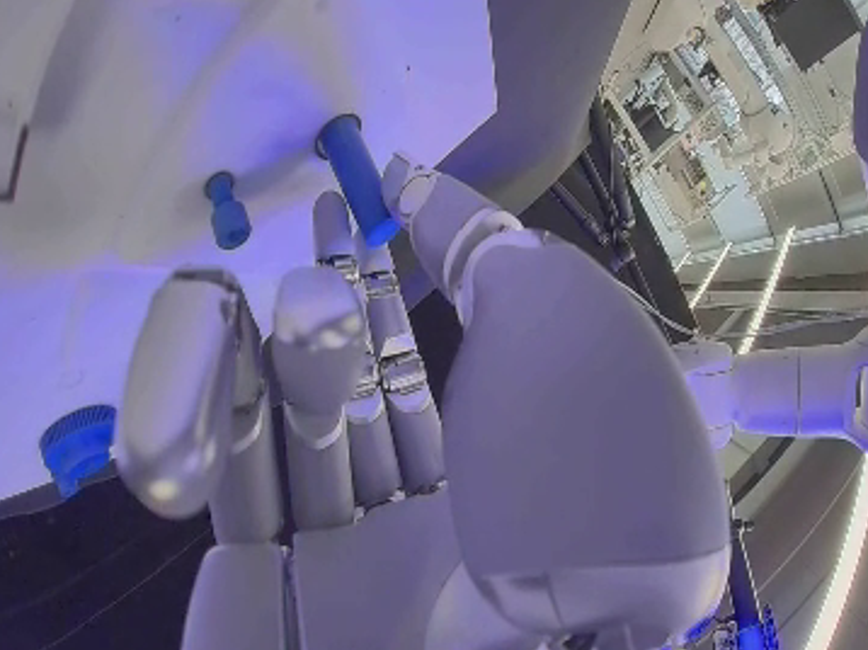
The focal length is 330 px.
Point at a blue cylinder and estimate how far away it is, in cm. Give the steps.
Position in the image: (340, 141)
Endpoints: (330, 121), (389, 238)
Span in pixels = √((389 - 330)² + (238 - 121)²) = 131 px
Real span ≈ 4.6 cm
Distance = focal length · real span / span in pixels = 330 · 4.6 / 131 = 11.6 cm
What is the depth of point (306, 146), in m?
0.120
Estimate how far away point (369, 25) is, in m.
0.098
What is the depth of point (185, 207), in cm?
9.4
